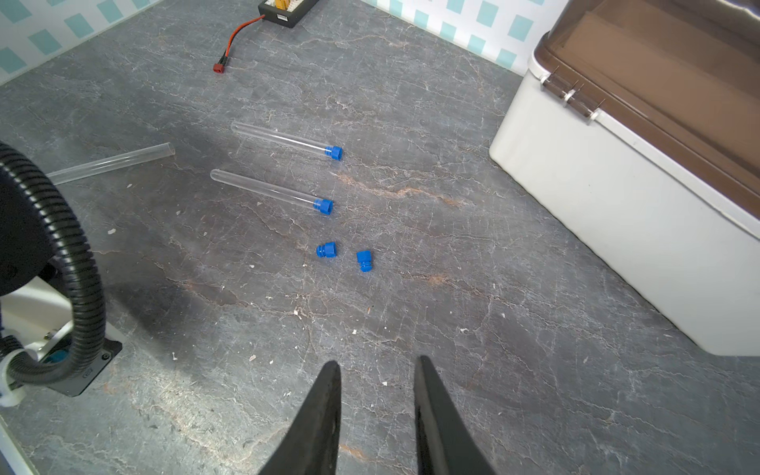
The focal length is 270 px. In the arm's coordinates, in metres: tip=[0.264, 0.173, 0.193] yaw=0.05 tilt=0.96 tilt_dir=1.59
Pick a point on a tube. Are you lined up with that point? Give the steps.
Tube: pixel (259, 187)
Where the gripper would land if lowered straight down: (367, 384)
Offset right in the image ≈ -0.142 m
Offset up in the image ≈ 0.208 m
Image right, in the arm's axes = (cos(yaw), sin(yaw)) = (cos(0.05), sin(0.05)) = (0.999, 0.050)
Image up, in the arm's axes = (-sin(yaw), cos(yaw)) = (-0.050, 0.999)
Move = offset right · image right + offset up · image up = -0.142 · (0.999, 0.050) + 0.208 · (-0.050, 0.999) = (-0.152, 0.201) m
Target = tip + move = (0.264, 0.173) + (-0.152, 0.201) = (0.112, 0.374) m
Distance to move = √((-0.152)² + 0.201²) = 0.252 m
Lined up (within 0.02 m)? 0.252 ≥ 0.02, so no
